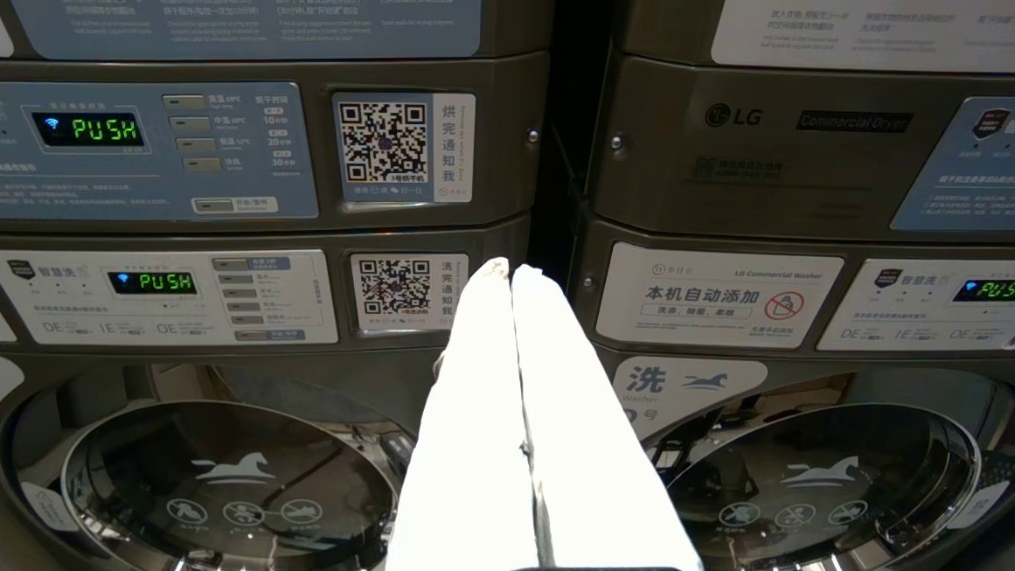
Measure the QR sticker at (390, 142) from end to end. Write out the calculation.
Physical size ~ 6.1 cm
Edges: (342, 142), (427, 142)
Size in pixels = 427 - 342 = 85 px
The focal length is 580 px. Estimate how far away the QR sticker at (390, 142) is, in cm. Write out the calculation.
Distance from the camera = focal length * physical size / size in pixels = 580 * 6.1 / 85 = 41.6 cm
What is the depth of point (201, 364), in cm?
55.2
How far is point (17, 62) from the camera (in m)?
0.369
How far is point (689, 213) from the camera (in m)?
0.454
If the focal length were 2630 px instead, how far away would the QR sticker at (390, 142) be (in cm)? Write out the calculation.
Distance from the camera = focal length * physical size / size in pixels = 2630 * 6.1 / 85 = 188.7 cm
